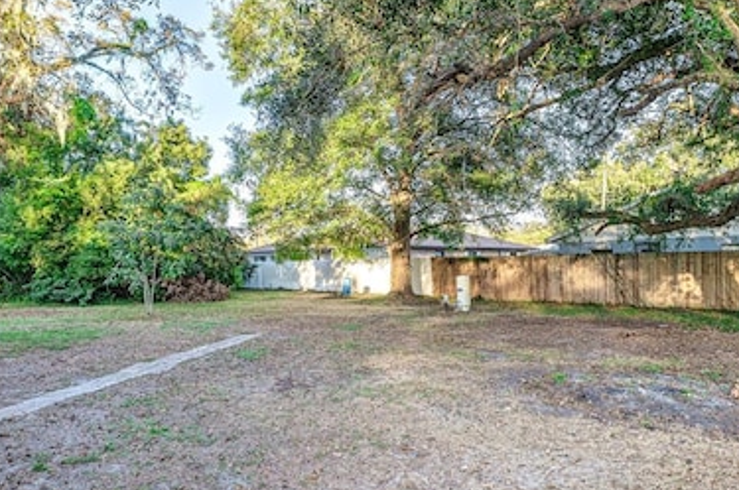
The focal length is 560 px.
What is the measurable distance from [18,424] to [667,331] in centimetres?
956

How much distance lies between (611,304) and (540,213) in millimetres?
3287

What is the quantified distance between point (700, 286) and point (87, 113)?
18.3 meters

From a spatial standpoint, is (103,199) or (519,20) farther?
(103,199)

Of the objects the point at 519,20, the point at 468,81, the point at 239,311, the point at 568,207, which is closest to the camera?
the point at 519,20

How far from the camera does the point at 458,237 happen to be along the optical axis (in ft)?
56.4

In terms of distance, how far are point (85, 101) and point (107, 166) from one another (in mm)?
2186

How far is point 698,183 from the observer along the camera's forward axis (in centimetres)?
1006

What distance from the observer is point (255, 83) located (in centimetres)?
1573

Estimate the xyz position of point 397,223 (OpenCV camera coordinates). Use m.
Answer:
(0.82, -0.63, 16.23)

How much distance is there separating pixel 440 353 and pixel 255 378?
2689 millimetres

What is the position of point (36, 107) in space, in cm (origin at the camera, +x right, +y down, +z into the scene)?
(-988, -411, 1698)

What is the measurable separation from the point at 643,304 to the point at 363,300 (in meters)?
9.04

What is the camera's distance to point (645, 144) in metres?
11.4

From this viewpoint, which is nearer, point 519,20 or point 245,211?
point 519,20

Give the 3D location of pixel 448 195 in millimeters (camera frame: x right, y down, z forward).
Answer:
(2242, -1389, 15713)

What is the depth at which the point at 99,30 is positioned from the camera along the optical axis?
1481 cm

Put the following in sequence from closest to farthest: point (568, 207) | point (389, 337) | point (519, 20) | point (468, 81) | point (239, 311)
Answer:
point (519, 20), point (468, 81), point (389, 337), point (568, 207), point (239, 311)

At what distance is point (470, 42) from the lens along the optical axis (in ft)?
23.4

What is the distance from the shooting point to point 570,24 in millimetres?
7424

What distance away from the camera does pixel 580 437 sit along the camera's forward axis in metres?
4.02

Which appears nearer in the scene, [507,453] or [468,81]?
[507,453]

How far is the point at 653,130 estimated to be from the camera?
1095cm
